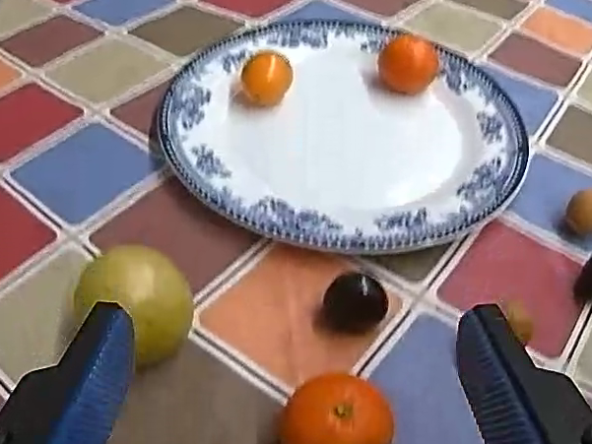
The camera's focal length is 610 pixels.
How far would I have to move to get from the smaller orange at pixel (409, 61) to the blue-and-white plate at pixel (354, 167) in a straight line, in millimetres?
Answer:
approx. 89 mm
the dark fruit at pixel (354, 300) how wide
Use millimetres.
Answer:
approx. 28 mm
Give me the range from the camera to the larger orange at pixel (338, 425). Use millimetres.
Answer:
approx. 189 mm
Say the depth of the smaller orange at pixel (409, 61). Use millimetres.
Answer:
approx. 378 mm
